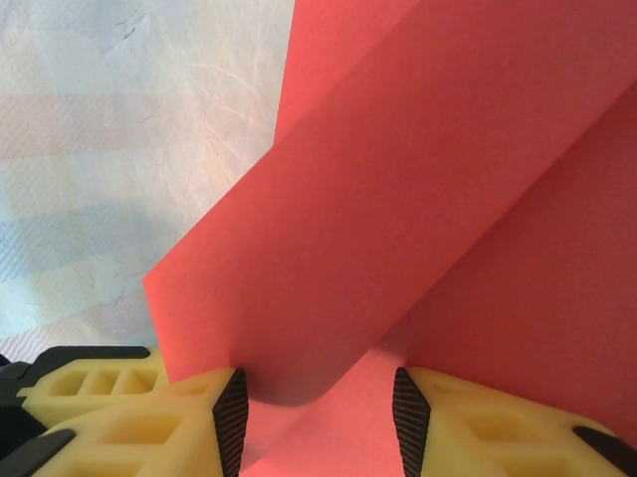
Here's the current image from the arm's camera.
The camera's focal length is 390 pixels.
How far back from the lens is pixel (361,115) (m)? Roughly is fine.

Approximately 0.07 metres.

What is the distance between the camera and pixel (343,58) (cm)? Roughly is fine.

That's 8 centimetres.

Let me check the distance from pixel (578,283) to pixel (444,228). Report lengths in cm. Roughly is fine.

Approximately 2 centimetres.

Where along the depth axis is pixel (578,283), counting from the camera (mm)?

64 millimetres.

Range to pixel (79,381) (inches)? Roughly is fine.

Maybe 5 inches.

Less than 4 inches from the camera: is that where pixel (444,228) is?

Yes

